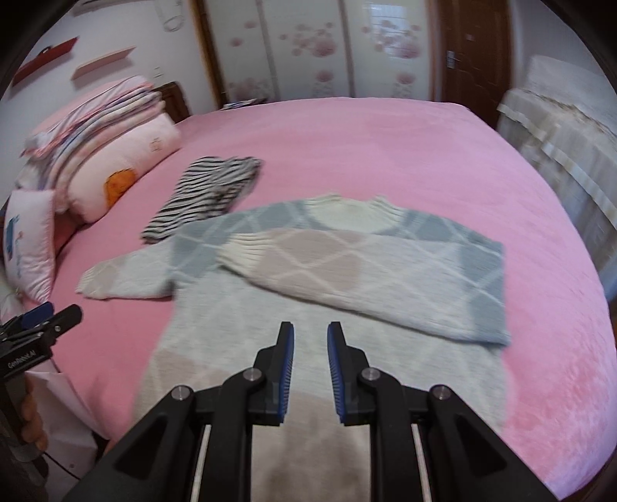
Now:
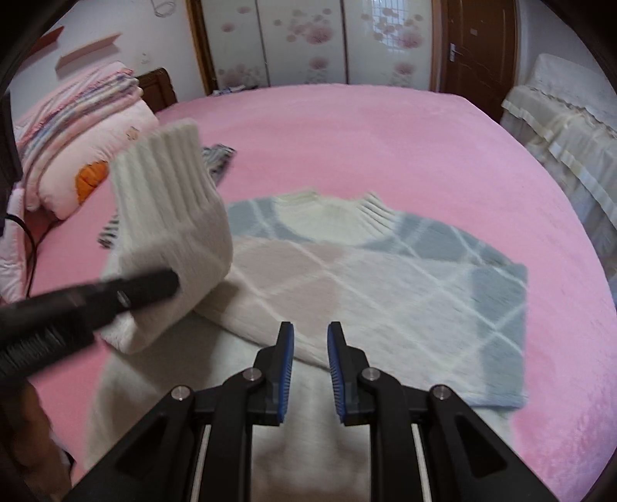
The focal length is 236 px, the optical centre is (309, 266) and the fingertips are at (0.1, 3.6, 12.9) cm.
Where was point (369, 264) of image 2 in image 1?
[381, 244]
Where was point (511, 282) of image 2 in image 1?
[490, 255]
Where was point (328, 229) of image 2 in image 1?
[349, 221]
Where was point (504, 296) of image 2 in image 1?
[484, 265]
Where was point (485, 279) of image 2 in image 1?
[469, 254]
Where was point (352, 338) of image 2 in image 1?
[372, 291]
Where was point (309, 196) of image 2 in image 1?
[332, 199]
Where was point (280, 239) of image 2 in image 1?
[313, 229]
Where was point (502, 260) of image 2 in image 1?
[483, 240]
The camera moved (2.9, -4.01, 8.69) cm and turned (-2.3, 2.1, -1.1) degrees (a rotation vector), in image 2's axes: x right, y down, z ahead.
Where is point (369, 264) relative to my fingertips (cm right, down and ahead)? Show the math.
In image 1: (381, 244)
Lens distortion: small
Without the rotation = (381, 244) rotated by (2.3, -2.1, 1.1) degrees = (372, 236)
Shift in y = 236 - 264 = -28 px
Pixels from centre = 236 - 266 = -30 px
Depth = (focal length × move down - pixels from centre × move ahead) / shift = (236 × (-4.01) - (-30) × 8.69) / (-28) = (-946.36 - (-260.7)) / (-28) = -685.66 / (-28) = 24.5 cm
Right of the camera = (x - centre x) × depth / focal length = (369 - 309) × 24.5 / 236 = 6.2 cm
Down from the camera = (y - centre y) × depth / focal length = (264 - 266) × 24.5 / 236 = -0.2 cm
From the fingertips = (right, down, depth) - fingertips = (6.2, -0.2, 24.5) - (0.1, 3.6, 12.9) = (6.1, -3.8, 11.6) cm
Would the fingertips close on that exact spot? no
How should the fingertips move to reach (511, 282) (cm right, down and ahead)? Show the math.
In image 1: (490, 255)
Lens distortion: too large to triangulate
Estimated depth ≈ 19.1 cm
Right of the camera ≈ 22.7 cm
Down from the camera ≈ 1.9 cm
From the fingertips = (right, down, depth) - fingertips = (22.7, 1.9, 19.1) - (0.1, 3.6, 12.9) = (22.6, -1.7, 6.2) cm
Would the fingertips close on that exact spot? no
